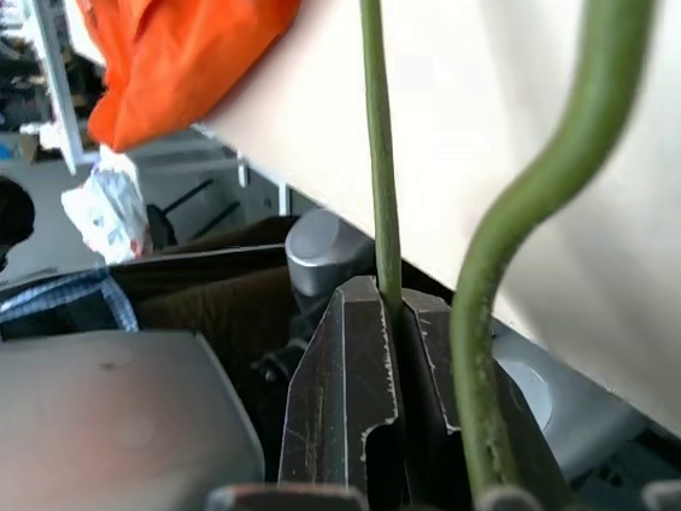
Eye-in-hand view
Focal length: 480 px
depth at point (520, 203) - 0.061 m
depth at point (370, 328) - 0.070 m
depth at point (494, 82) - 0.110 m
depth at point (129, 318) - 0.685 m
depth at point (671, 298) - 0.091 m
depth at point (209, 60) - 0.204 m
